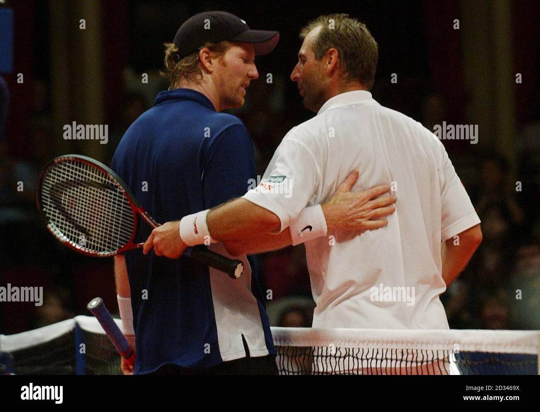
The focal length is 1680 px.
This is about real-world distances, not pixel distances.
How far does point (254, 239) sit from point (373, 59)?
0.76 meters

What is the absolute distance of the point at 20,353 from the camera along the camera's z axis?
667 cm

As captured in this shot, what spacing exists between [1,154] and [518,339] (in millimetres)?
6345

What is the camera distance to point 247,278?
195 inches

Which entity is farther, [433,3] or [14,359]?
[433,3]

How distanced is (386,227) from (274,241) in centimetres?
34

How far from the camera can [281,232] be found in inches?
197

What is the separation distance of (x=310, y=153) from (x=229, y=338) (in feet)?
1.92

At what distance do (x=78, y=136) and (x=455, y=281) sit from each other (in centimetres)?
336

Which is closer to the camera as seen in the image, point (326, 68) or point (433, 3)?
point (326, 68)

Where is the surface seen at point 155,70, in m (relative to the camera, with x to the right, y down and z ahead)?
(-0.77, -0.91, 11.30)

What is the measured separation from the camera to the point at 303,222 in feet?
16.1

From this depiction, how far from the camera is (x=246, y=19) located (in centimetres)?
1116

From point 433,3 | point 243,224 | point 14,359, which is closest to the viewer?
point 243,224

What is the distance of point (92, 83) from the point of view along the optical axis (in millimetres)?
11242

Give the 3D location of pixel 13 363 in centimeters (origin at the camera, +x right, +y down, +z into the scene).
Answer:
(-101, 62, 661)

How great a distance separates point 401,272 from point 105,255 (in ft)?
3.08

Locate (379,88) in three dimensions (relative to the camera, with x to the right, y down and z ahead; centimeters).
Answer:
(71, -76, 1091)

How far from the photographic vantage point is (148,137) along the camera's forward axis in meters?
4.96

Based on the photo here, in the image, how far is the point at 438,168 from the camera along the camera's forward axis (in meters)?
5.16

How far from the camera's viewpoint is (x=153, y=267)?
16.2 ft

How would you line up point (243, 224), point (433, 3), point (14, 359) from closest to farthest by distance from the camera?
point (243, 224) < point (14, 359) < point (433, 3)

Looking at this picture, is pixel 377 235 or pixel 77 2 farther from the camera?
pixel 77 2
